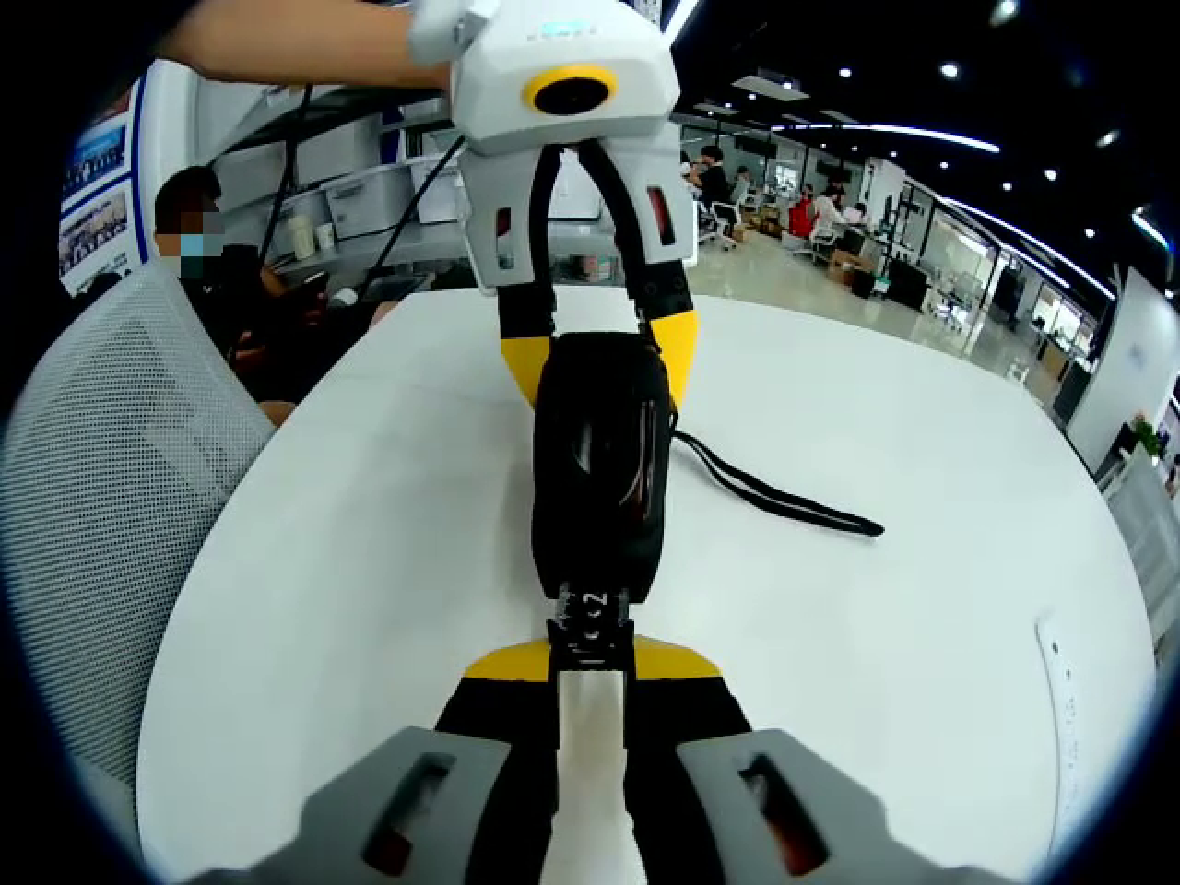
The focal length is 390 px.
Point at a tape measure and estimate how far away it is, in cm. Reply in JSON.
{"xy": [598, 463], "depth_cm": 11.2}
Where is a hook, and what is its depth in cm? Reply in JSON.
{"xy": [590, 625], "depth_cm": 10.8}
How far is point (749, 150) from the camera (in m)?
3.799
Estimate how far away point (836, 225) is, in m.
3.426
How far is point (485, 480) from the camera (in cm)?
20.3
